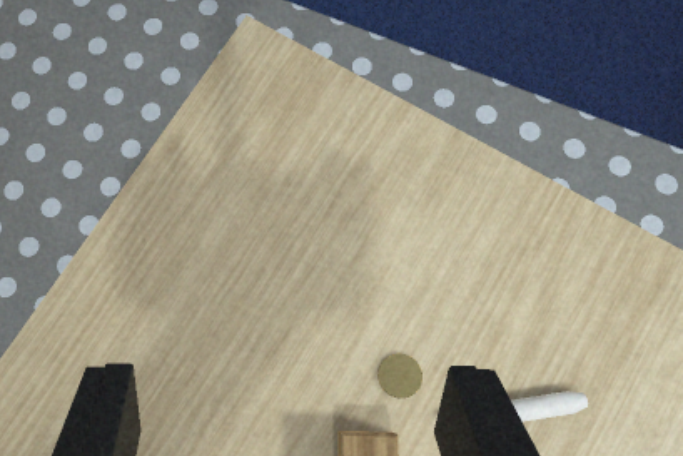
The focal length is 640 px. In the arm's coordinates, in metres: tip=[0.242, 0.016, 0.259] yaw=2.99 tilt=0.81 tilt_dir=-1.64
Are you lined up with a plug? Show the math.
Plug: at (550, 405)
Spot straight below the gripper: (294, 398)
Gap right in the picture ≈ 0.128 m
Gap up in the picture ≈ -0.003 m
Picture right, in the arm's axes = (cos(yaw), sin(yaw)) = (cos(2.99), sin(2.99)) = (-0.989, 0.151)
Picture up, in the arm's axes = (-sin(yaw), cos(yaw)) = (-0.151, -0.989)
Move = gap right · picture right + gap up · picture up = 0.128 · (-0.989, 0.151) + (-0.003) · (-0.151, -0.989) = (-0.126, 0.022) m
Target = tip + move = (0.242, 0.016) + (-0.126, 0.022) = (0.116, 0.038) m
Distance to move = √((-0.126)² + 0.022²) = 0.128 m
Lined up (within 0.02 m)? 0.128 ≥ 0.02, so no
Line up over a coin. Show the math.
Coin: at (399, 376)
Spot straight below the gripper: (294, 398)
Gap right in the picture ≈ 0.055 m
Gap up in the picture ≈ 0.011 m
Picture right, in the arm's axes = (cos(yaw), sin(yaw)) = (cos(2.99), sin(2.99)) = (-0.989, 0.151)
Picture up, in the arm's axes = (-sin(yaw), cos(yaw)) = (-0.151, -0.989)
Move = gap right · picture right + gap up · picture up = 0.055 · (-0.989, 0.151) + 0.011 · (-0.151, -0.989) = (-0.056, -0.003) m
Target = tip + move = (0.242, 0.016) + (-0.056, -0.003) = (0.186, 0.013) m
Distance to move = √((-0.056)² + (-0.003)²) = 0.056 m
Lined up to begin with (within 0.02 m)? 0.056 ≥ 0.02, so no
